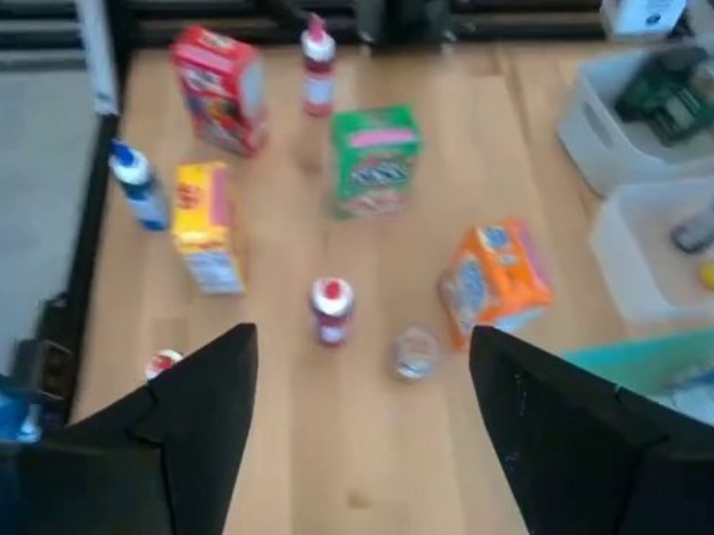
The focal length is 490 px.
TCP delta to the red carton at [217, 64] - 109 mm to the left, then 72 mm up, then 385 mm forward.
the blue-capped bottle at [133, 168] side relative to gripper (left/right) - Left.
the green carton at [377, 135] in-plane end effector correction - 34 mm to the right, then 14 mm up.
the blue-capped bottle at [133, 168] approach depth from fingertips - 332 mm.
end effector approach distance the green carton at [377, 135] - 325 mm.
